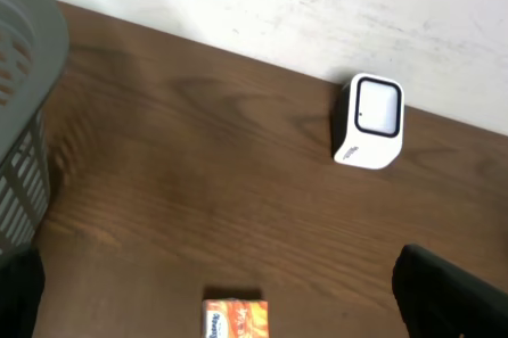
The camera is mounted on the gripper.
Prompt: gripper pushed 500 mm where it points... still short of the orange box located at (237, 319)?
Response: No.

Prompt: Can you see if the orange box is left of the fingertips?
Response: No.

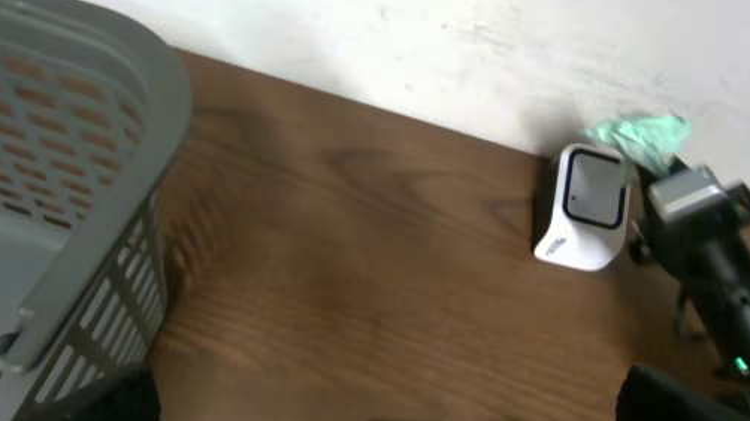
Prompt: gripper pushed 100 mm where it points... still short of the grey plastic lattice basket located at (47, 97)?
Response: Yes.

Prompt: Can you see if the grey plastic lattice basket is left of the fingertips?
Response: Yes.

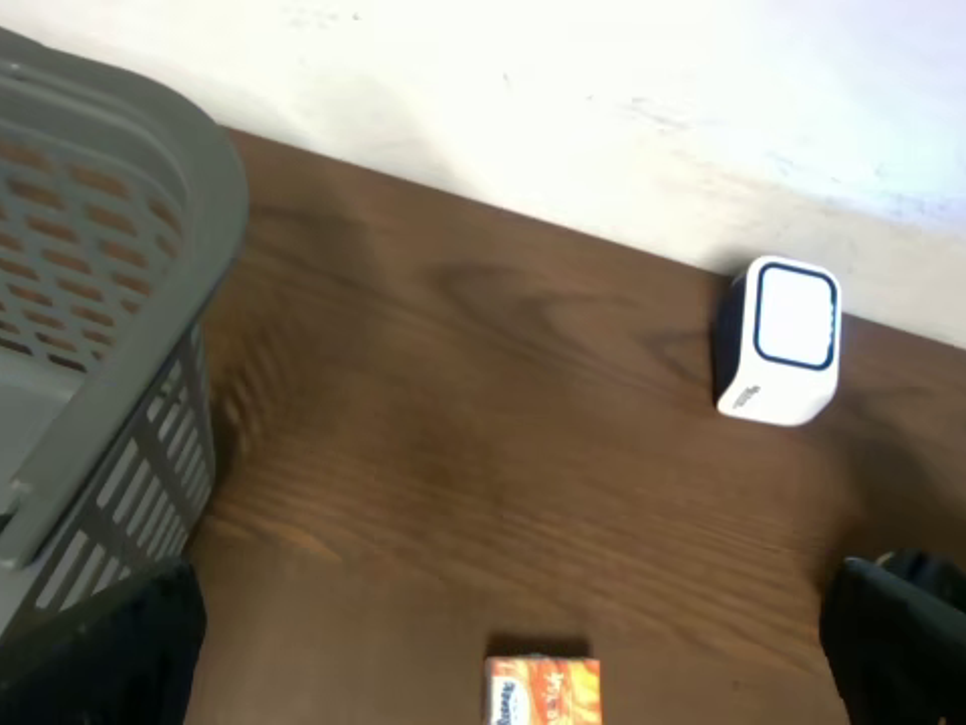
Prompt: gripper pushed 110 mm where it points... still short of the grey plastic lattice basket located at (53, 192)?
Response: Yes.

Prompt: Can you see if the grey plastic lattice basket is left of the fingertips?
Response: Yes.

